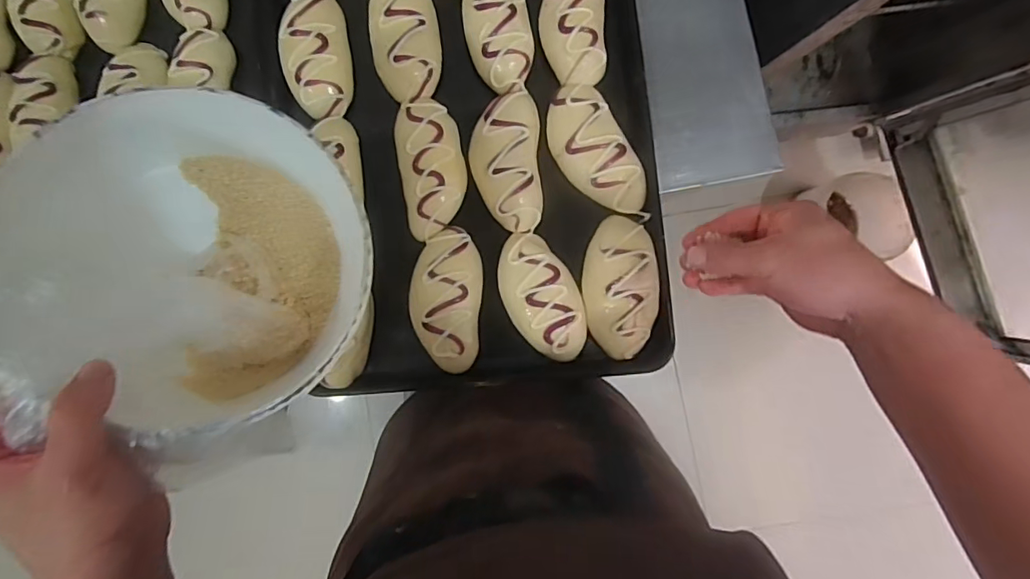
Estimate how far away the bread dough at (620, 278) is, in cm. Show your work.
Edge pixels: (620, 215), (620, 360)
Actual span ~ 14.9 cm
Span in pixels = 360 - 215 = 145 px
Focal length ~ 520 px
Distance = focal length * actual span / span in pixels = 520 * 14.9 / 145 = 53.4 cm
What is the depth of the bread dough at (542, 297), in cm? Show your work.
Edge pixels: (515, 233), (567, 361)
Actual span ~ 14.4 cm
Span in pixels = sqrt((567 - 515)**2 + (361 - 233)**2) = 138 px
Distance = focal length * actual span / span in pixels = 520 * 14.4 / 138 = 54.3 cm
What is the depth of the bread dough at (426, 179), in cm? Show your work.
Edge pixels: (420, 100), (442, 230)
Actual span ~ 14.1 cm
Span in pixels = sqrt((442 - 420)**2 + (230 - 100)**2) = 132 px
Distance = focal length * actual span / span in pixels = 520 * 14.1 / 132 = 55.5 cm
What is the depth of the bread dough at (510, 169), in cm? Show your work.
Edge pixels: (508, 91), (514, 234)
Actual span ~ 15.1 cm
Span in pixels = sqrt((514 - 508)**2 + (234 - 91)**2) = 143 px
Distance = focal length * actual span / span in pixels = 520 * 15.1 / 143 = 54.9 cm
